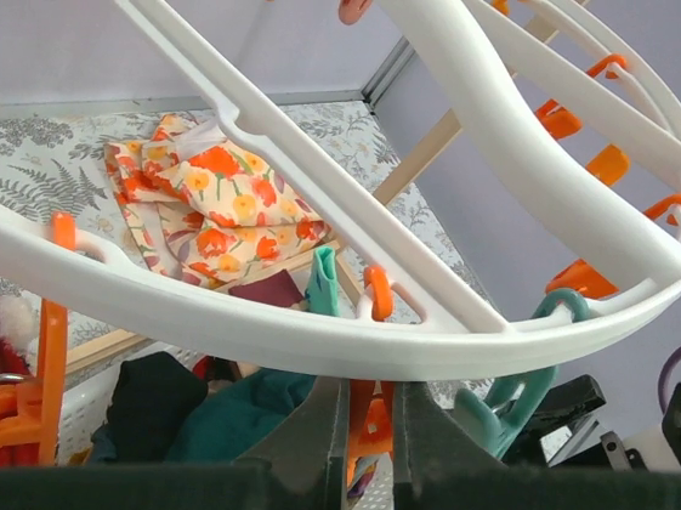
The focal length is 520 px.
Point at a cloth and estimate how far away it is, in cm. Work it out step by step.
Pixel: (157, 394)
Endpoints: (116, 450), (176, 362)
Span in the image = sqrt((176 - 116)**2 + (450 - 362)**2) = 107 px
Real span ~ 8.1 cm
Distance from the camera = focal length * real span / span in the image = 520 * 8.1 / 107 = 39.4 cm
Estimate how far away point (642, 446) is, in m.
0.31
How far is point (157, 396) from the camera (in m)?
0.42
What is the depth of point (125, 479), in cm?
3.3
